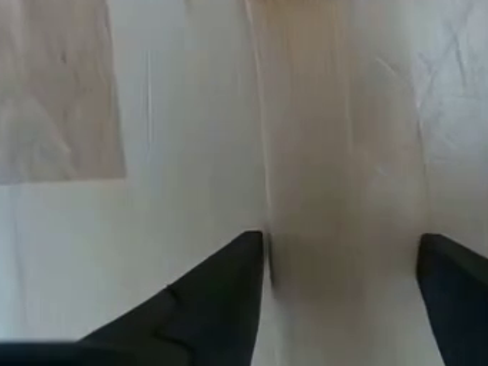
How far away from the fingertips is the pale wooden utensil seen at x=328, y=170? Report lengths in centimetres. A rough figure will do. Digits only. 2
